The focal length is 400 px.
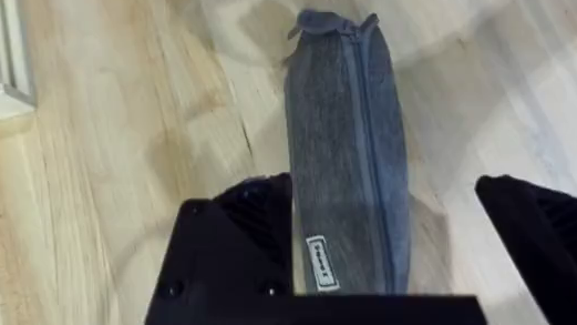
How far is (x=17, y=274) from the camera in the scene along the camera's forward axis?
330 millimetres

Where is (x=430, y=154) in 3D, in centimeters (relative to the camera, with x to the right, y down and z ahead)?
(12.0, -0.7, 33.9)

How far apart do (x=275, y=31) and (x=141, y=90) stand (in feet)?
0.431

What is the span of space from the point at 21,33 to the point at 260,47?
218 mm

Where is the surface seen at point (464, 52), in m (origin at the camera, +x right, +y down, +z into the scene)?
(0.158, -0.098, 0.358)

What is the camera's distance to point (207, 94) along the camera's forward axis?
0.356 metres

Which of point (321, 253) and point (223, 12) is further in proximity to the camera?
point (223, 12)

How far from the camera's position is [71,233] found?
0.335 metres

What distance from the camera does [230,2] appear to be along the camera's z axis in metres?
0.375

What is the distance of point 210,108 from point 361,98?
0.492ft

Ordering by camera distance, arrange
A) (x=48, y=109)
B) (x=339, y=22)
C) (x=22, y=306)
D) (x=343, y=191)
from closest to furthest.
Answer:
(x=343, y=191)
(x=339, y=22)
(x=22, y=306)
(x=48, y=109)

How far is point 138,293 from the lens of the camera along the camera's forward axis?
0.324m

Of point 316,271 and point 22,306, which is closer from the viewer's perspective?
point 316,271

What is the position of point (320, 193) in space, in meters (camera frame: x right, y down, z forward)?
(0.021, 0.021, 0.268)

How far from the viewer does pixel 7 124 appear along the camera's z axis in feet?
1.168

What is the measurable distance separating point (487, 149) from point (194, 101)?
0.256 m

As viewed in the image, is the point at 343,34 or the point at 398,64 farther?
the point at 398,64

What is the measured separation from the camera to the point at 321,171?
268 millimetres

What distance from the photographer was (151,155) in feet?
1.137

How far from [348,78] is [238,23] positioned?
0.154 metres

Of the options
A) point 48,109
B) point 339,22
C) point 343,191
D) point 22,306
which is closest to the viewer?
point 343,191

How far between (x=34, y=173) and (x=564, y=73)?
46.7cm

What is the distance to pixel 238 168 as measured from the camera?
0.342 m
